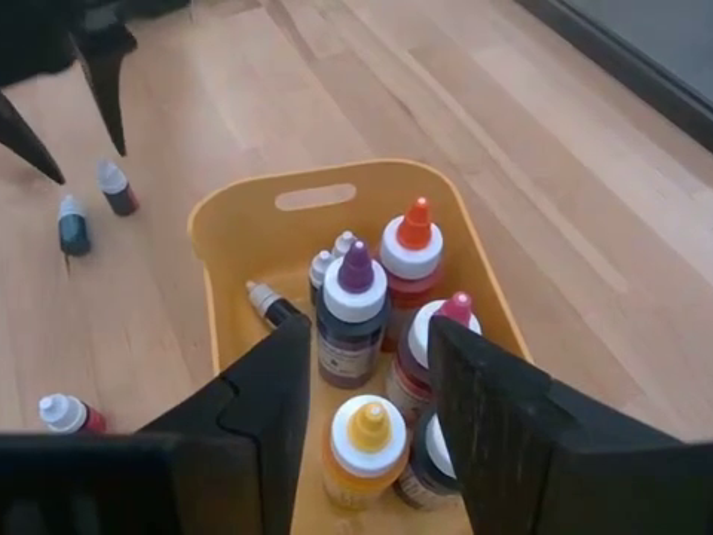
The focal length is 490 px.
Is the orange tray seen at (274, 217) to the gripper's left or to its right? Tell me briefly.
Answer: That's left.
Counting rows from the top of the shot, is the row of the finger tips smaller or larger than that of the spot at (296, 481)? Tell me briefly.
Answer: The row number is smaller for the finger tips.
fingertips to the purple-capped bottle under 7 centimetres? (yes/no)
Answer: no
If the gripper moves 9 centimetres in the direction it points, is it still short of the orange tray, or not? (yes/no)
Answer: yes
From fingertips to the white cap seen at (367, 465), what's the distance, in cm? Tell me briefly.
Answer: About 7.7 centimetres.
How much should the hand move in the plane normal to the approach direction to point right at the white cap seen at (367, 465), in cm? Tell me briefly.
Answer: Move 0.5 centimetres right and 6.7 centimetres down.
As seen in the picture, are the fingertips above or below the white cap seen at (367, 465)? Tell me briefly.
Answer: The fingertips appear above the white cap seen at (367, 465) in the picture.
